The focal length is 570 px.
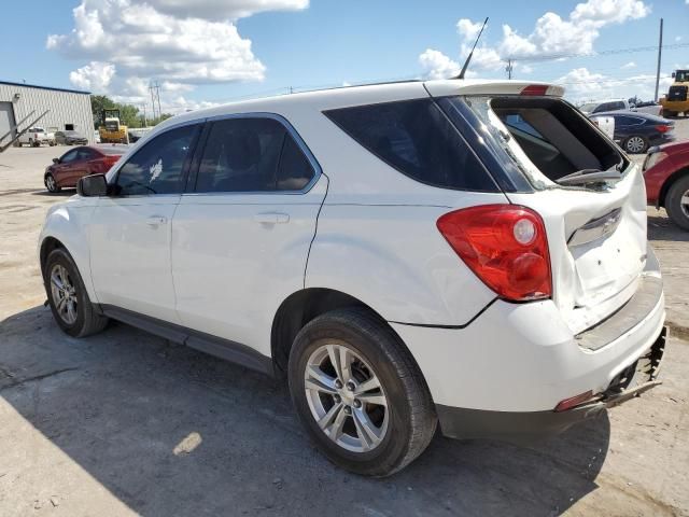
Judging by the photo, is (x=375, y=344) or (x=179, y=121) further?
(x=179, y=121)

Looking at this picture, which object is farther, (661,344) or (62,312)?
(62,312)

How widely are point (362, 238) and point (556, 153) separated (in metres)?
1.46

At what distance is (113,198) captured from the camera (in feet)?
13.4

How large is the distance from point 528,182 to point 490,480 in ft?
4.72

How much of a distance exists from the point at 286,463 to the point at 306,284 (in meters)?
0.96

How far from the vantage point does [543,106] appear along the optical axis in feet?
10.0

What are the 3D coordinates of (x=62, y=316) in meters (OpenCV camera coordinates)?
(-2.47, 0.50, 4.96)

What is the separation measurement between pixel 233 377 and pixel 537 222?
2.57 metres

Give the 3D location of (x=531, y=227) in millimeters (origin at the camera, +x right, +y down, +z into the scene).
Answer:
(717, -118, 2174)

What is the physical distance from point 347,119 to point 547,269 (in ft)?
3.90

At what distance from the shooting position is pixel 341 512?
2.54 meters

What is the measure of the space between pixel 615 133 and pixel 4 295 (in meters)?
19.8

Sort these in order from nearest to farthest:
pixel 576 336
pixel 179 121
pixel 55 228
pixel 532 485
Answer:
pixel 576 336 < pixel 532 485 < pixel 179 121 < pixel 55 228

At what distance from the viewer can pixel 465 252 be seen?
86.9 inches

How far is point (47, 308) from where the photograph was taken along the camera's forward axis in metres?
5.76

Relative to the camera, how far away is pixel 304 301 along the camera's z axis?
2.92 metres

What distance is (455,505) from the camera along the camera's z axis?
2.55 meters

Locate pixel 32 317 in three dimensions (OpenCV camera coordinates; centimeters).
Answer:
(-304, 57, 554)

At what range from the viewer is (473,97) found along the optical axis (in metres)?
2.49

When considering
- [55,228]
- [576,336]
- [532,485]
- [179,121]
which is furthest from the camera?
[55,228]

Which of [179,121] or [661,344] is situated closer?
[661,344]

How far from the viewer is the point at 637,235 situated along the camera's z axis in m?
3.07
